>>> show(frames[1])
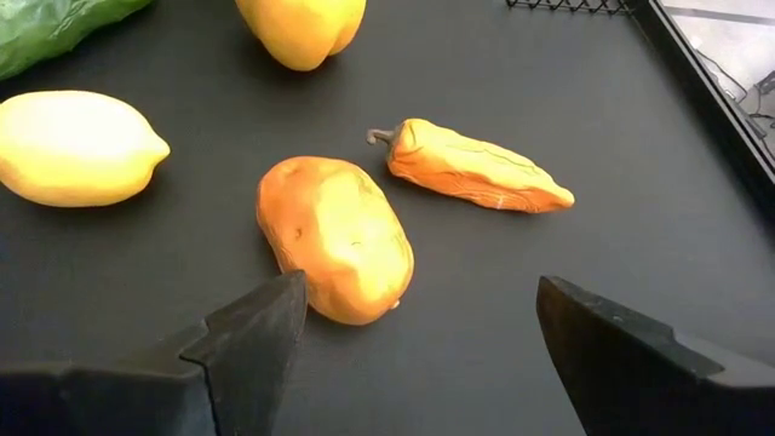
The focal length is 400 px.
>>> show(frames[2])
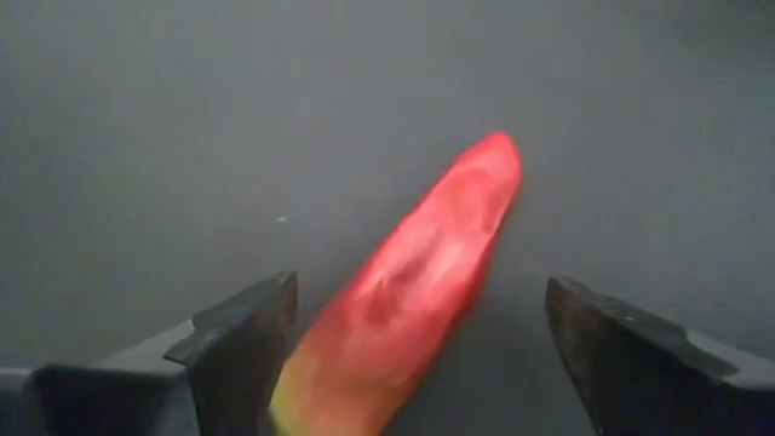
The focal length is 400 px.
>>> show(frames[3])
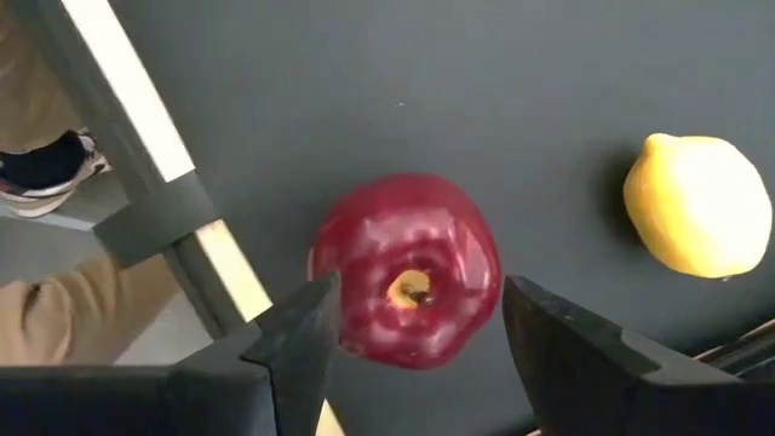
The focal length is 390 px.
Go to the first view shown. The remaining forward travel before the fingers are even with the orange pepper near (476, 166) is 0.14 m.
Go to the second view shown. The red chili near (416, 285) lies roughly 0.01 m from the fingertips.
